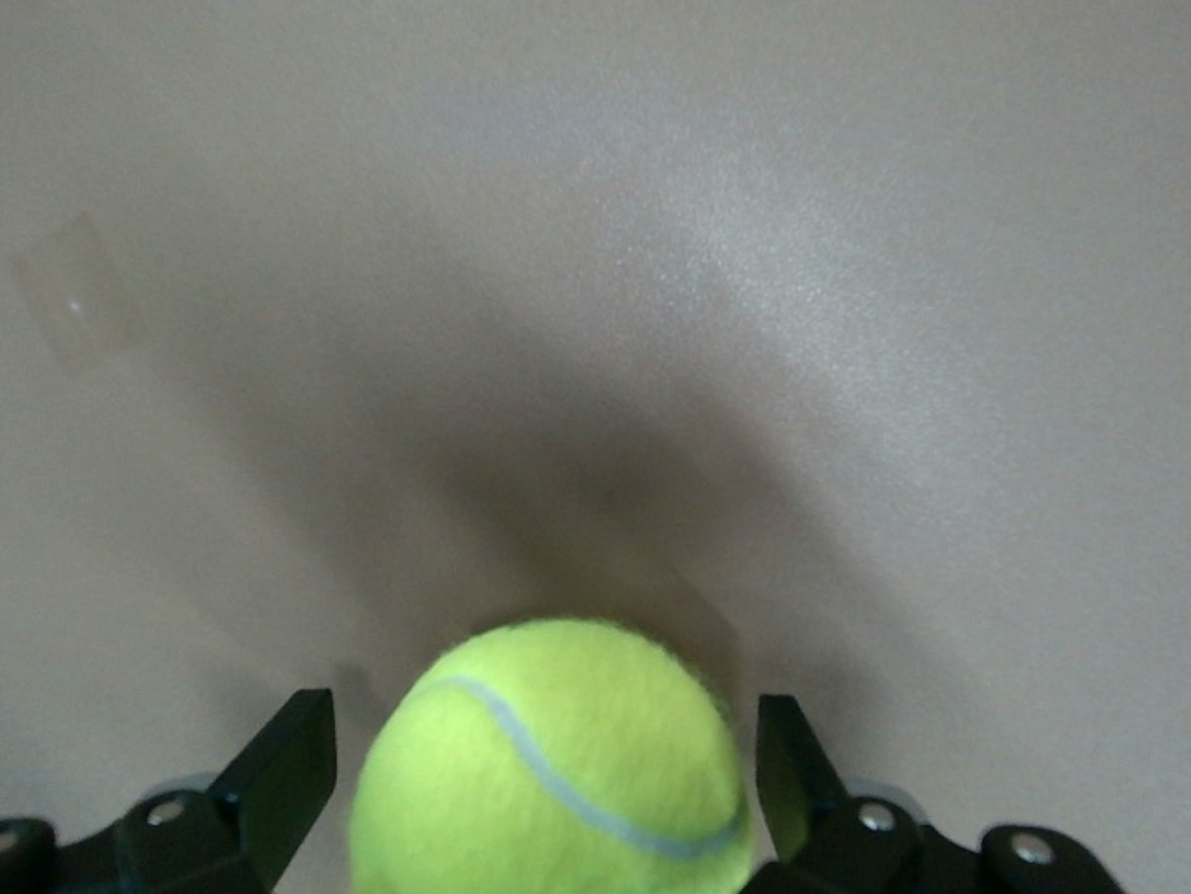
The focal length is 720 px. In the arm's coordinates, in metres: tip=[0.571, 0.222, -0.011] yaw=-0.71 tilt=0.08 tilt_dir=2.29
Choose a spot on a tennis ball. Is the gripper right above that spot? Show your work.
Tennis ball: at (555, 758)
Spot straight below the gripper: (552, 712)
Error right in the picture ~ 0.006 m
Error up in the picture ~ 0.014 m (measured in the arm's xy plane; from this camera angle, the point appears below the landing spot)
Picture right, in the arm's axes = (cos(yaw), sin(yaw)) = (cos(-0.71), sin(-0.71)) = (0.758, -0.652)
Picture up, in the arm's axes = (-sin(yaw), cos(yaw)) = (0.652, 0.758)
Move = error right * picture right + error up * picture up = 0.006 * (0.758, -0.652) + 0.014 * (0.652, 0.758) = (0.014, 0.007) m
Goal = tip + move = (0.571, 0.222) + (0.014, 0.007) = (0.585, 0.229) m
Distance to move = sqrt(0.014**2 + 0.007**2) = 0.016 m
Lined up (within 0.02 m)? 0.016 < 0.02, so yes
